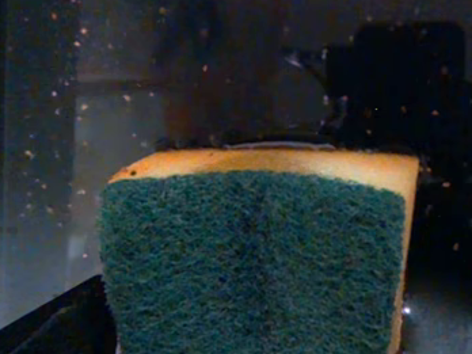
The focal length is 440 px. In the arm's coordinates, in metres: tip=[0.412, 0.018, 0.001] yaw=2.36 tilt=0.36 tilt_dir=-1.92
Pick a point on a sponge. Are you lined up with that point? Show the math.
Sponge: pixel (252, 274)
Going straight down, the gripper lands at: (298, 301)
Offset right in the image: about -0.004 m
Offset up in the image: about 0.014 m
Image right, in the arm's axes = (cos(yaw), sin(yaw)) = (cos(2.36), sin(2.36)) = (-0.710, 0.704)
Image up, in the arm's axes = (-sin(yaw), cos(yaw)) = (-0.704, -0.710)
Move = offset right * image right + offset up * image up = -0.004 * (-0.710, 0.704) + 0.014 * (-0.704, -0.710) = (-0.007, -0.013) m
New position = tip + move = (0.412, 0.018) + (-0.007, -0.013) = (0.405, 0.005) m
Distance to move = sqrt((-0.007)^2 + (-0.013)^2) = 0.015 m
Lined up (within 0.02 m)? 0.015 < 0.02, so yes
